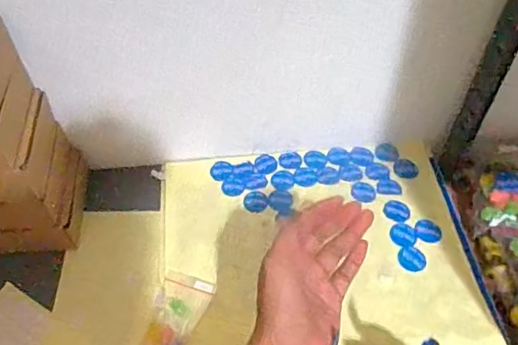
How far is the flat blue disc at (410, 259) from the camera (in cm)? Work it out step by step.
Edges: (397, 259), (426, 259)
Physical size ≈ 3.0 cm
Size in the image = 426 - 397 = 29 px
Focal length ≈ 540 px
Distance = focal length × physical size / size in the image = 540 × 3.0 / 29 = 55.9 cm
